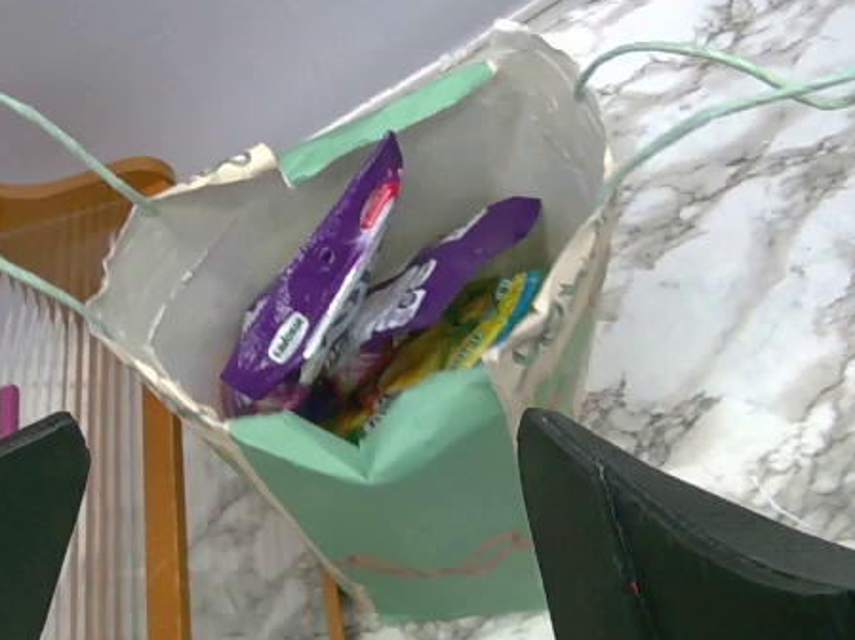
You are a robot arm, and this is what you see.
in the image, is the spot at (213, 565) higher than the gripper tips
No.

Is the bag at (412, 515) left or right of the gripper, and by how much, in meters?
Roughly 0.037 meters to the right for the bag at (412, 515).

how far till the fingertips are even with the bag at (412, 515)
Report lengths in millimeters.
Around 49 millimeters to go.

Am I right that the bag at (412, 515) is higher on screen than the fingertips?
No.

